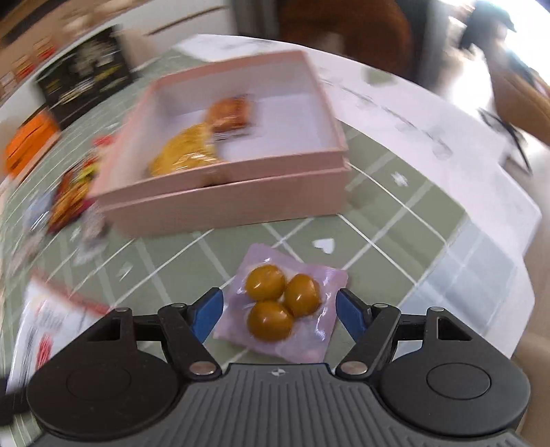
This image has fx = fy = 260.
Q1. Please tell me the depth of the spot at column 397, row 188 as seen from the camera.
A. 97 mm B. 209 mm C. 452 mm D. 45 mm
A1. B. 209 mm

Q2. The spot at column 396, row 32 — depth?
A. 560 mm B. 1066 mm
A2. A. 560 mm

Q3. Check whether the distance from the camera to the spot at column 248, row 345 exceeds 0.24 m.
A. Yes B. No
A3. B. No

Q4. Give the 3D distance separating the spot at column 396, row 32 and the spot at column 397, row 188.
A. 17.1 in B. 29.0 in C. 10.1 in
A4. B. 29.0 in

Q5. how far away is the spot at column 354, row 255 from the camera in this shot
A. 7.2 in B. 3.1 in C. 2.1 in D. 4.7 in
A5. A. 7.2 in

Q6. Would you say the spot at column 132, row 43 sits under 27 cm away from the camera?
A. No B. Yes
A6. A. No

